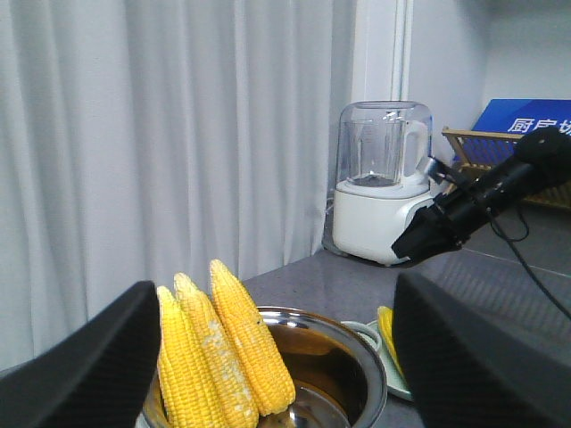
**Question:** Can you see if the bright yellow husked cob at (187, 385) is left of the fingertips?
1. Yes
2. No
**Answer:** 1

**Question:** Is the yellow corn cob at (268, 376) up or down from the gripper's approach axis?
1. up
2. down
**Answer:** 2

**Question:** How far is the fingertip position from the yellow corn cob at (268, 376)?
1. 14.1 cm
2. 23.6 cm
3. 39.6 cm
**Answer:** 3

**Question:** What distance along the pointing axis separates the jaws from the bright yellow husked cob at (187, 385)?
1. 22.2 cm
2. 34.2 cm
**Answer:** 1

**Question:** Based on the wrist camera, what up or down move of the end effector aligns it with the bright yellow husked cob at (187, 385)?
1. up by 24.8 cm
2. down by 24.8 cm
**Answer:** 2

